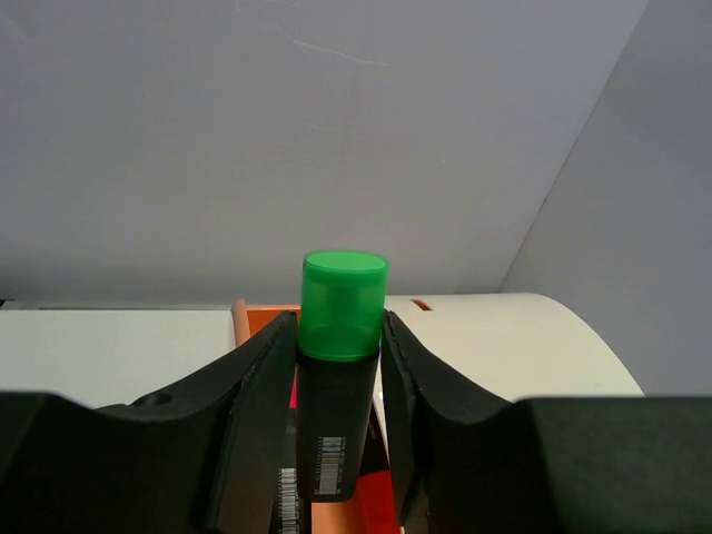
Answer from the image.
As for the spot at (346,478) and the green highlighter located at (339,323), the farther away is the spot at (346,478).
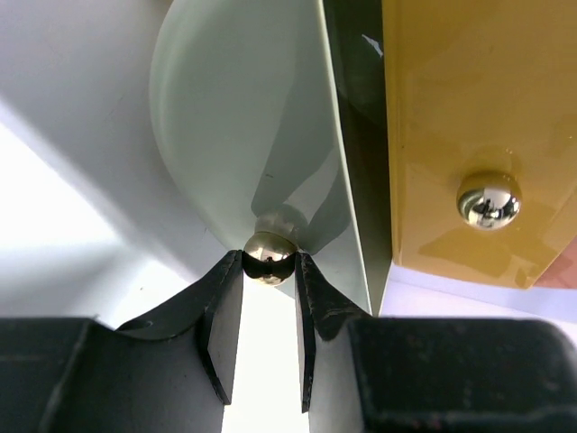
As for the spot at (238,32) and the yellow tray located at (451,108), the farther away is the yellow tray located at (451,108).
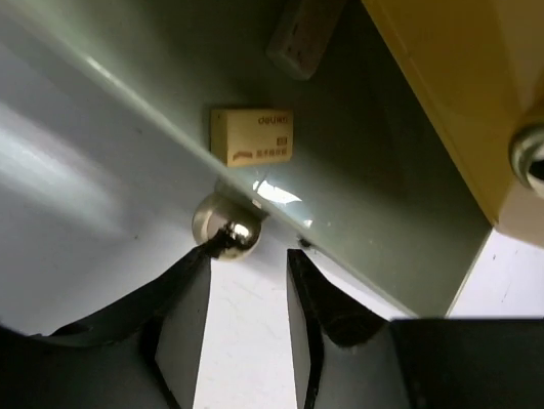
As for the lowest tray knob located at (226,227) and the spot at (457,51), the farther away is the lowest tray knob located at (226,227).
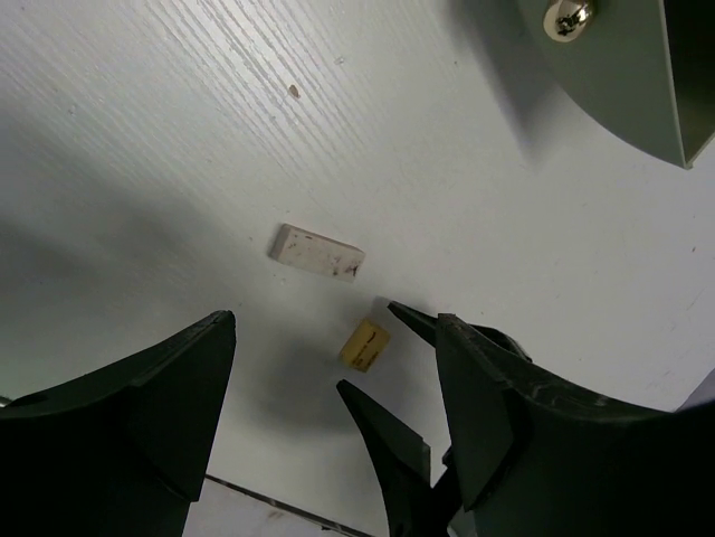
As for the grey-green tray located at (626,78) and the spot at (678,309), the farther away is the spot at (678,309).
